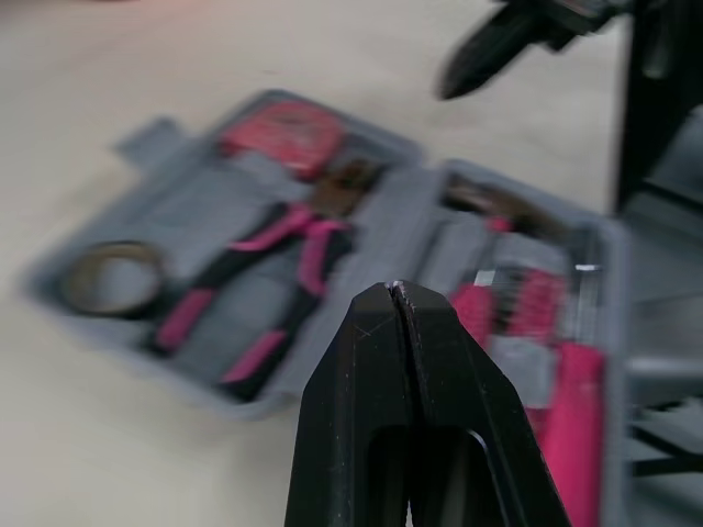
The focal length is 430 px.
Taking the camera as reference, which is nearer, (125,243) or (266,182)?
(125,243)

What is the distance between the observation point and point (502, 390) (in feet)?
0.208

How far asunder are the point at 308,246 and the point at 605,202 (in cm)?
21.9

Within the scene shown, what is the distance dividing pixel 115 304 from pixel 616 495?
8.51 inches

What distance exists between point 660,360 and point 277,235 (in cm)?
34.1

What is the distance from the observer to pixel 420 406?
0.059 metres

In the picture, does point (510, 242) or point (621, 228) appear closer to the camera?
point (510, 242)

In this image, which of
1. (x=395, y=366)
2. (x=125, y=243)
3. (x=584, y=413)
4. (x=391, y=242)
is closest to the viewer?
(x=395, y=366)

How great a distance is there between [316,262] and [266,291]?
1.16 inches

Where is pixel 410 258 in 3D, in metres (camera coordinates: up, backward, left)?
(0.003, -0.226, -0.028)

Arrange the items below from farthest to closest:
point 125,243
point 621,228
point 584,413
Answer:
point 621,228 > point 125,243 > point 584,413

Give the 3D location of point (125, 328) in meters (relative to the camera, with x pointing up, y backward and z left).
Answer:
(-0.027, -0.180, 0.097)

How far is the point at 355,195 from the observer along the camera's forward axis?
0.797 ft

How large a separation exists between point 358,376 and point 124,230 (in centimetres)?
18.7

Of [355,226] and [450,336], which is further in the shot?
[355,226]

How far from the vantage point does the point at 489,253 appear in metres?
0.232

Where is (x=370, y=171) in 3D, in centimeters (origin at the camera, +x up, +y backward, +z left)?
(5.5, -25.9, -0.9)

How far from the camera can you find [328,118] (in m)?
0.279

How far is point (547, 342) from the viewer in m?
0.201

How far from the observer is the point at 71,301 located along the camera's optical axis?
179mm

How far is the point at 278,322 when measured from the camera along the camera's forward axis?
7.39 inches

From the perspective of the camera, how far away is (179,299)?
19.0cm

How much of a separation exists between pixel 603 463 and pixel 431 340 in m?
0.151
